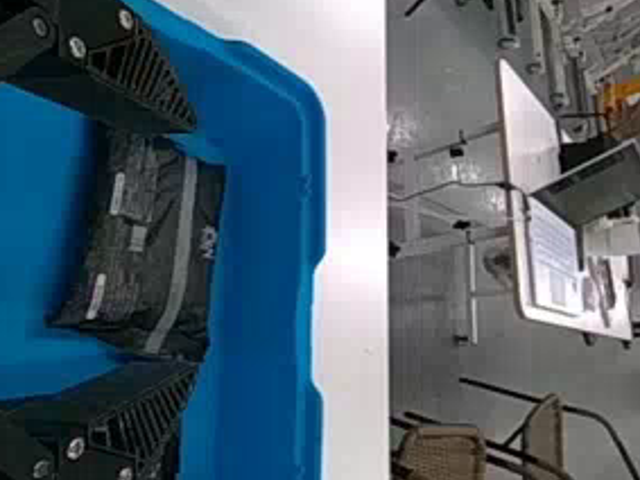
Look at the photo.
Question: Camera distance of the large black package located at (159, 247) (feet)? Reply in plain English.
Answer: From where the picture was taken, the large black package located at (159, 247) is about 1.0 ft away.

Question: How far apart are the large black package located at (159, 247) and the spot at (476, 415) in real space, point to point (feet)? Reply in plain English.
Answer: distance from the large black package located at (159, 247) to the spot at (476, 415) is roughly 7.2 ft

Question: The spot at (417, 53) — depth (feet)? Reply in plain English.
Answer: From where the picture was taken, the spot at (417, 53) is about 7.6 ft away.

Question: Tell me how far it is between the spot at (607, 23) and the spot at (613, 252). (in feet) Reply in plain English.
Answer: The real-world distance between the spot at (607, 23) and the spot at (613, 252) is approximately 13.4 ft.

